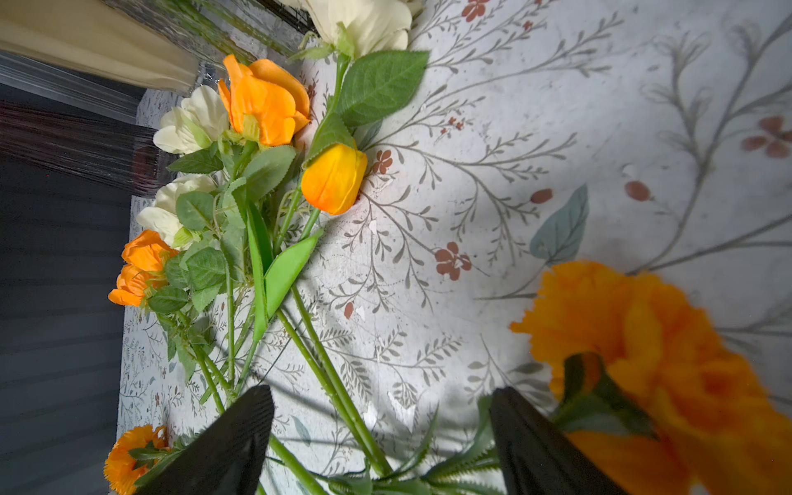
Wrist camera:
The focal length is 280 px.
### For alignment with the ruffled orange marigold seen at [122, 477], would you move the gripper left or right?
left

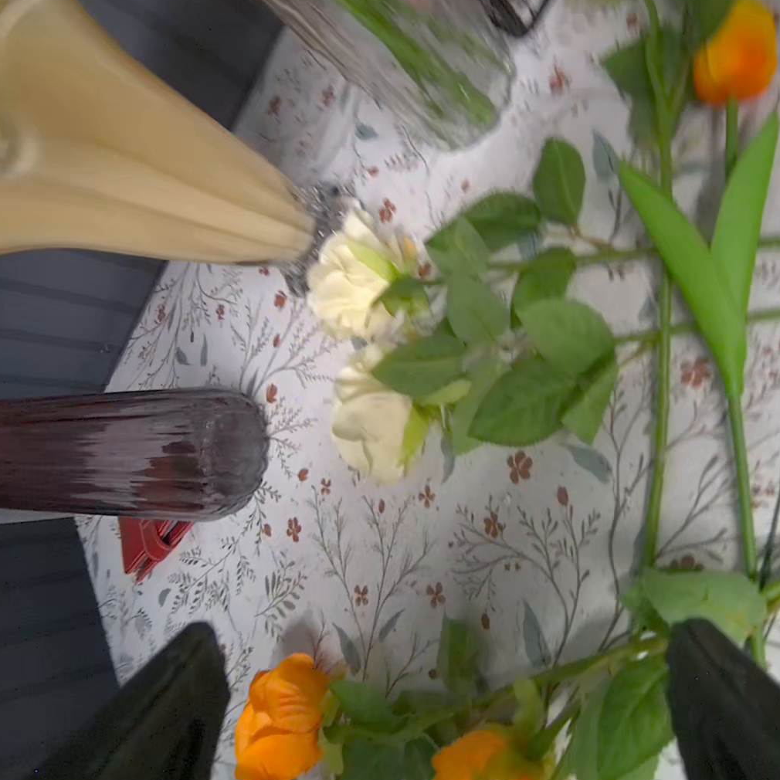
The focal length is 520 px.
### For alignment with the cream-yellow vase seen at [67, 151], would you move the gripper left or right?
left

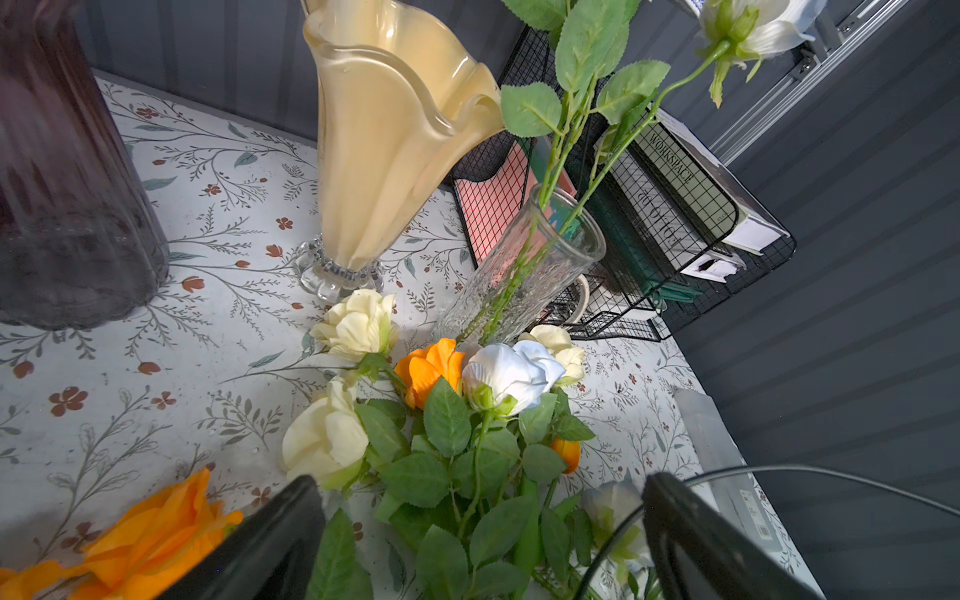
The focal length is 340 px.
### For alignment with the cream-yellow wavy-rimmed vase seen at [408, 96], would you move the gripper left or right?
left

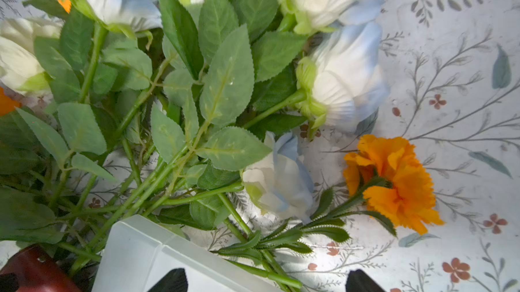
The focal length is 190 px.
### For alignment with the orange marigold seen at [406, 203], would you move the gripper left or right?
right

